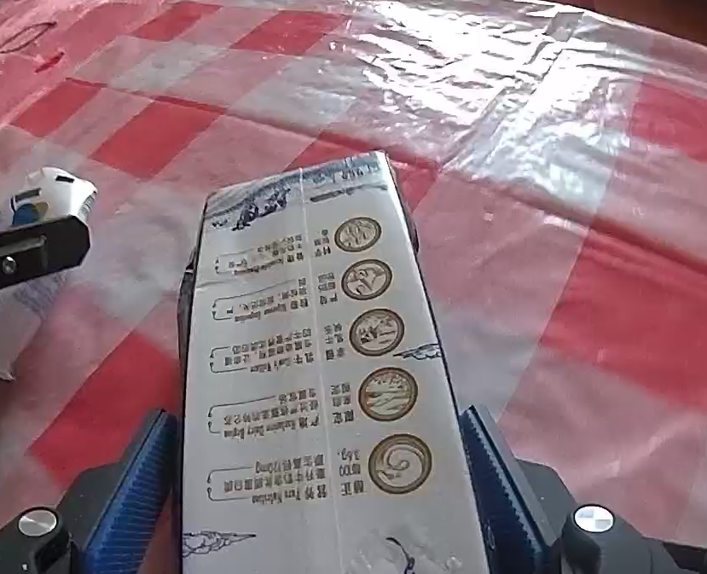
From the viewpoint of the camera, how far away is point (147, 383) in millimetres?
149

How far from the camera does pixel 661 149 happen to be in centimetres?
18.0

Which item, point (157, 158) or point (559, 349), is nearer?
point (559, 349)

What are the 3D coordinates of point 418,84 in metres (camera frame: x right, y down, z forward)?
(0.030, -0.092, 0.226)

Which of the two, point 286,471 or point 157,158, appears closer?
point 286,471

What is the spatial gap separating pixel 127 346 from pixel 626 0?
213.0 cm

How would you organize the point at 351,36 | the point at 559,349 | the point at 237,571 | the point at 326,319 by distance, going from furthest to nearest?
the point at 351,36
the point at 559,349
the point at 326,319
the point at 237,571

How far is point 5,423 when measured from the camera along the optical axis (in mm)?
146

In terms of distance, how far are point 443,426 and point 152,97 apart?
0.250 metres

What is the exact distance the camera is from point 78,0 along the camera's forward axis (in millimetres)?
904

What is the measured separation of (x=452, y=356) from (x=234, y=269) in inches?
2.46

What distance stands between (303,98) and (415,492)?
19.6 centimetres

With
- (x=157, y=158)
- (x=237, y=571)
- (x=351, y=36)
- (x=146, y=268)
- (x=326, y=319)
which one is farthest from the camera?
(x=351, y=36)

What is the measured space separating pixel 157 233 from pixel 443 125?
0.121 m

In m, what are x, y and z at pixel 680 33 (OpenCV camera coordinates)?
(1.145, -0.864, 1.401)

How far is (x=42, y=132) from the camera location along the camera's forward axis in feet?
0.872

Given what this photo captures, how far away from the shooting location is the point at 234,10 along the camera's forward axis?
324 millimetres

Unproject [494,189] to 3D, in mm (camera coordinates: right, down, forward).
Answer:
(50, -34, 178)

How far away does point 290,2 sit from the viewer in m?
0.316

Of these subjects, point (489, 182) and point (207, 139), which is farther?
point (207, 139)

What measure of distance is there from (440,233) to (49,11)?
3.902 feet

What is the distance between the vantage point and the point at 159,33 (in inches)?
12.78

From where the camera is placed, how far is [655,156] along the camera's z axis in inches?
7.00
